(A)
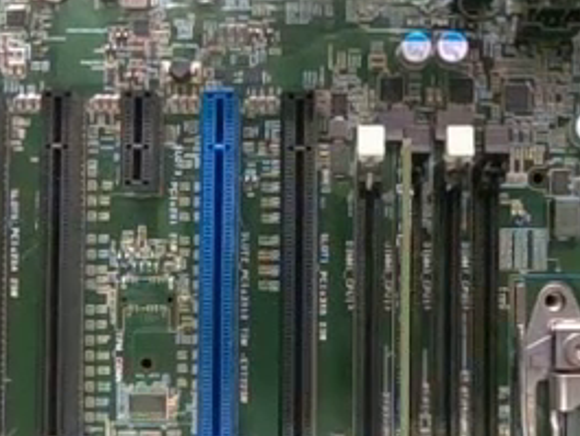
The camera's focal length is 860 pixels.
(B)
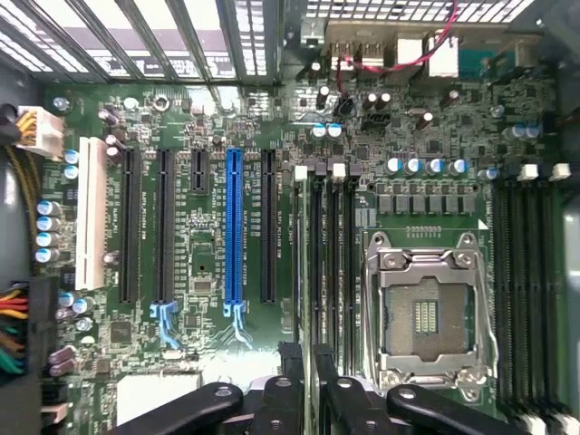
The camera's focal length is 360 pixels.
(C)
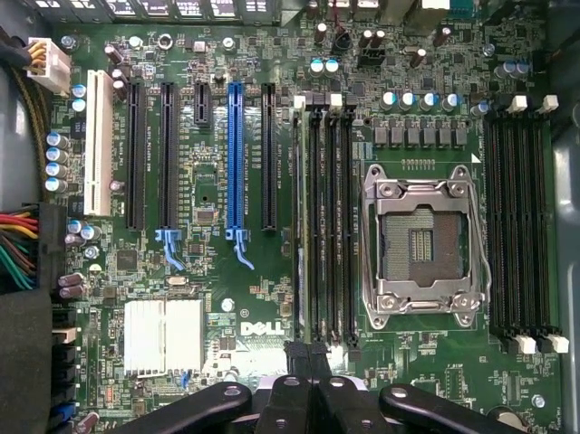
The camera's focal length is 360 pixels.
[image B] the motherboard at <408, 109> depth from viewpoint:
22.7 cm.
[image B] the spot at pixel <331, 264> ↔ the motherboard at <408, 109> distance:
11.0 cm.
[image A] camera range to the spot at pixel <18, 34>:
23.6 cm.
